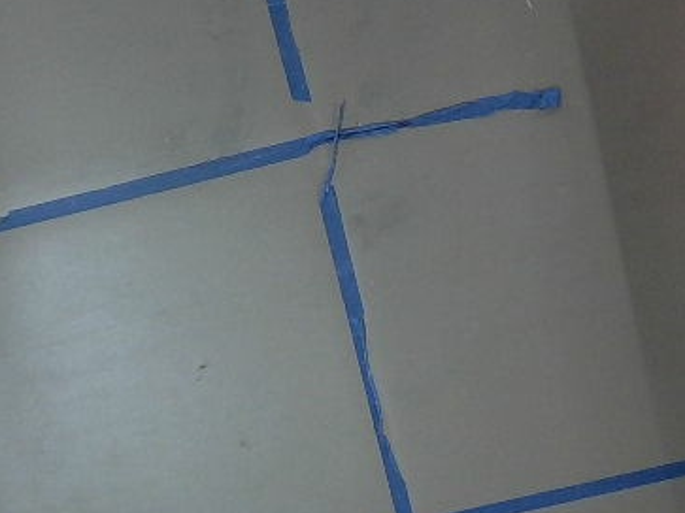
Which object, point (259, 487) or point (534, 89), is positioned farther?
point (259, 487)

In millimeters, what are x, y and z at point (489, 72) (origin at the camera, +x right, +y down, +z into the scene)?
(78, -98, 464)

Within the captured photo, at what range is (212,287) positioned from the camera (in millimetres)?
491

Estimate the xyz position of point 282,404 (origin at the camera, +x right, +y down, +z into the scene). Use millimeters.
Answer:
(-35, 85, 507)

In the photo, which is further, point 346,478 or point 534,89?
point 346,478

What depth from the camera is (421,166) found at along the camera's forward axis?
476 mm

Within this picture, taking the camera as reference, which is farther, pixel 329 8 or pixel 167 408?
pixel 167 408

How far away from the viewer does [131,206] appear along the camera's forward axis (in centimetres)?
48.0

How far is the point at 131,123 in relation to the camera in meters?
0.469

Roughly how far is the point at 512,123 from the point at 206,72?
0.544 feet

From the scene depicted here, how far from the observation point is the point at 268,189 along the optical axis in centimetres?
47.8

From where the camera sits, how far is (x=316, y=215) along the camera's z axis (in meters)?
0.481

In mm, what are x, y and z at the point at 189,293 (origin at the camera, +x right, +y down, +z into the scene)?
(-86, 21, 492)

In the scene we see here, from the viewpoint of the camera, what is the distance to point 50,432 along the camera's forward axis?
20.11 inches

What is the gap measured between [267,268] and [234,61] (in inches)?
4.51

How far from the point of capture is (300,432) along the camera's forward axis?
0.511 meters

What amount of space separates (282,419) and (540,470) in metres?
0.154

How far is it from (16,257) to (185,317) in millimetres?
100

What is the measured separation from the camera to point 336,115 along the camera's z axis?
1.538 feet

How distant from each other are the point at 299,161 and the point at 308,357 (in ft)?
0.368

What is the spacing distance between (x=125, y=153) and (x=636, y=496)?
354 mm
